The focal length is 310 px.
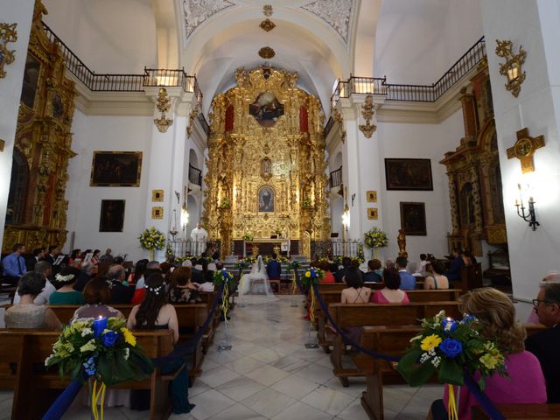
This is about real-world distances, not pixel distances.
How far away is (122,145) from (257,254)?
8.57 m

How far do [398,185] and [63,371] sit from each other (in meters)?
13.7

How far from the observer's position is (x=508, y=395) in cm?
162

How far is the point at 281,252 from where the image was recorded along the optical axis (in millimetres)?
17391

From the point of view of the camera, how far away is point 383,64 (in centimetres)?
1562

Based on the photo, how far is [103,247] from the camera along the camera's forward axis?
41.6ft

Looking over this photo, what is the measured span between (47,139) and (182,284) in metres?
9.37

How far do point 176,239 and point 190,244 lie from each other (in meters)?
1.02

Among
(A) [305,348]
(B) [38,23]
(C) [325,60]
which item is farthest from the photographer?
(C) [325,60]

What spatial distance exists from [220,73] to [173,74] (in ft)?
18.7

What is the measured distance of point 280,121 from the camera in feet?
65.2

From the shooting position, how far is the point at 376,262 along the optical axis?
245 inches

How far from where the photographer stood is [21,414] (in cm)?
254

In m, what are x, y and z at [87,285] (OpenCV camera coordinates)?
(-1.81, 0.71, 2.96)

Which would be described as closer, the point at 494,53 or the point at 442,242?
the point at 494,53

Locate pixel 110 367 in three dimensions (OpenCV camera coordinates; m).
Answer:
(-0.93, 0.86, 1.72)

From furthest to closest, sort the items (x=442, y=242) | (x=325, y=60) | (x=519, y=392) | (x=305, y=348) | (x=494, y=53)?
(x=325, y=60) > (x=442, y=242) > (x=494, y=53) > (x=305, y=348) > (x=519, y=392)

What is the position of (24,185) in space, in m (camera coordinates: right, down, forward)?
(-7.96, -0.75, 9.80)

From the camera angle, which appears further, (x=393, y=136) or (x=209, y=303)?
(x=393, y=136)

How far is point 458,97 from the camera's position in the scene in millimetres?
12359

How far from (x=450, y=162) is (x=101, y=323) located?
13.3 m

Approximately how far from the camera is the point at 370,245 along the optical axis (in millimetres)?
12250
